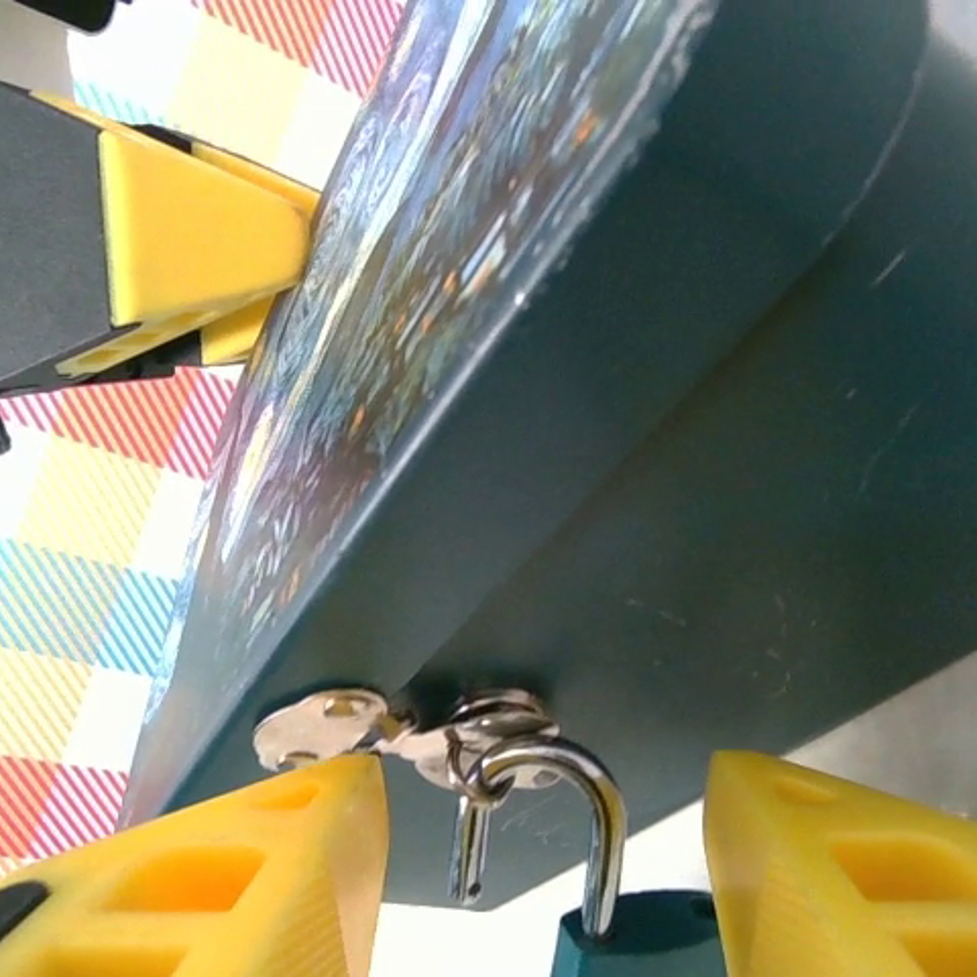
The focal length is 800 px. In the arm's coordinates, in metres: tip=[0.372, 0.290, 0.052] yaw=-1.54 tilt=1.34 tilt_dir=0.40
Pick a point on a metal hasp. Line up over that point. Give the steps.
Metal hasp: pixel (318, 727)
Going straight down, the gripper lands at: (542, 792)
Gap right in the picture ≈ -0.006 m
Gap up in the picture ≈ 0.004 m
Picture right, in the arm's axes = (cos(yaw), sin(yaw)) = (cos(-1.54), sin(-1.54)) = (0.031, -1.000)
Picture up, in the arm's axes = (-sin(yaw), cos(yaw)) = (1.000, 0.031)
Move = gap right × picture right + gap up × picture up = -0.006 × (0.031, -1.000) + 0.004 × (1.000, 0.031) = (0.004, 0.006) m
New position = tip + move = (0.372, 0.290) + (0.004, 0.006) = (0.376, 0.296) m
Length of the move = √(0.004² + 0.006²) = 0.007 m
Lined up to begin with (within 0.02 m)? 0.007 < 0.02, so yes
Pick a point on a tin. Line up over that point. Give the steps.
Tin: pixel (764, 471)
Going straight down, the gripper lands at: (542, 792)
Gap right in the picture ≈ 0.047 m
Gap up in the picture ≈ 0.012 m
Picture right, in the arm's axes = (cos(yaw), sin(yaw)) = (cos(-1.54), sin(-1.54)) = (0.031, -1.000)
Picture up, in the arm's axes = (-sin(yaw), cos(yaw)) = (1.000, 0.031)
Move = gap right × picture right + gap up × picture up = 0.047 × (0.031, -1.000) + 0.012 × (1.000, 0.031) = (0.013, -0.047) m
New position = tip + move = (0.372, 0.290) + (0.013, -0.047) = (0.385, 0.243) m
Length of the move = √(0.013² + (-0.047)²) = 0.049 m
Lined up to begin with (within 0.02 m)? 0.049 ≥ 0.02, so no
